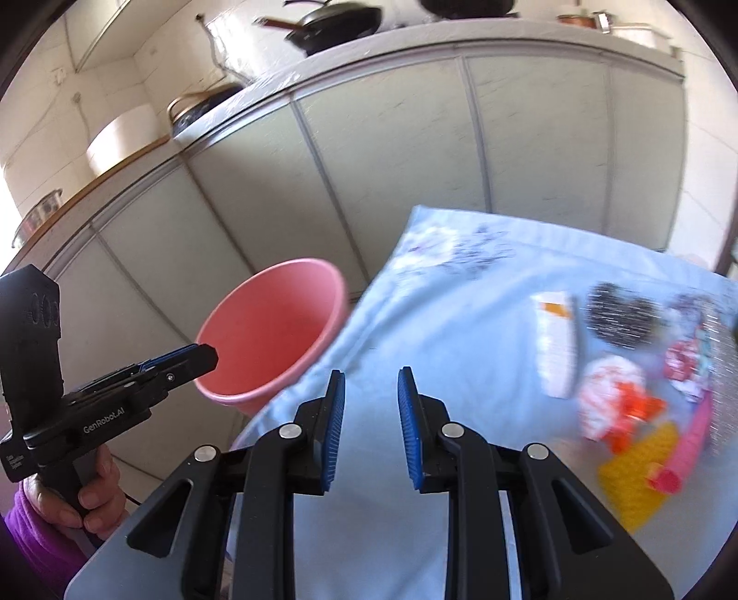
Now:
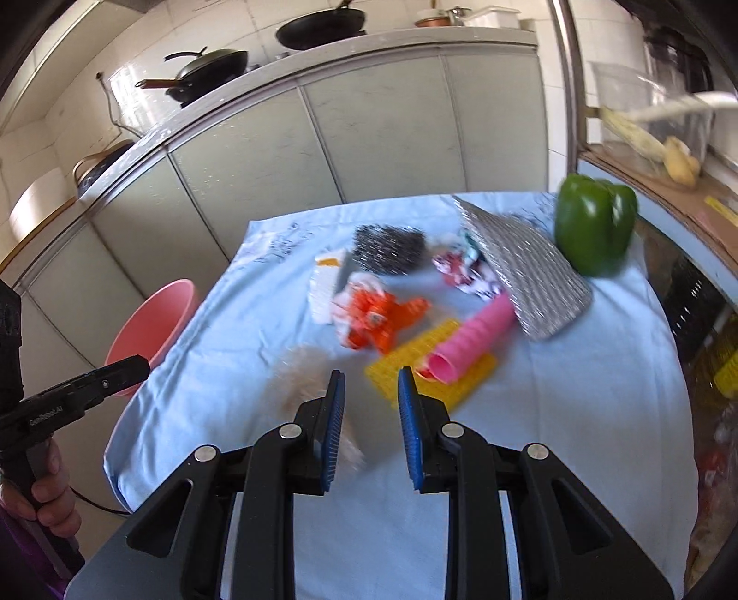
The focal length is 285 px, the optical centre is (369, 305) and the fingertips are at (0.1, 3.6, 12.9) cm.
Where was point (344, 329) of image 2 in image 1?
[600, 425]
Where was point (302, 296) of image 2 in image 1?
[515, 343]
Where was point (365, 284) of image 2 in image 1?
[635, 380]
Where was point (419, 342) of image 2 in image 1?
[646, 442]
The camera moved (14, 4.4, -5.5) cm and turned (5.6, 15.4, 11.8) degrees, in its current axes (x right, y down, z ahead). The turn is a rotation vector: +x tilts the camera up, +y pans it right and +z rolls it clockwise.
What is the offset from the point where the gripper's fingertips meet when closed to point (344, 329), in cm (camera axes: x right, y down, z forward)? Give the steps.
Same point in image 1: (600, 425)
Lens distortion: too large to triangulate
Depth ≈ 20.1 cm
Right of the camera = (x - centre x) · depth / focal length = (344 - 369) · 20.1 / 285 = -1.8 cm
Down from the camera = (y - centre y) · depth / focal length = (329 - 305) · 20.1 / 285 = 1.7 cm
From the fingertips = (right, down, depth) - fingertips = (-1.8, 1.7, 20.1) - (0.1, 3.6, 12.9) = (-1.9, -1.9, 7.2) cm
Between the fingers? no
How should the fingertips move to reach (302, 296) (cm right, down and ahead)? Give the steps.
Same point in image 1: (515, 343)
Lens distortion: too large to triangulate
Depth ≈ 29.3 cm
Right of the camera ≈ -7.1 cm
Down from the camera ≈ -1.0 cm
From the fingertips = (right, down, depth) - fingertips = (-7.1, -1.0, 29.3) - (0.1, 3.6, 12.9) = (-7.2, -4.6, 16.4) cm
Between the fingers? no
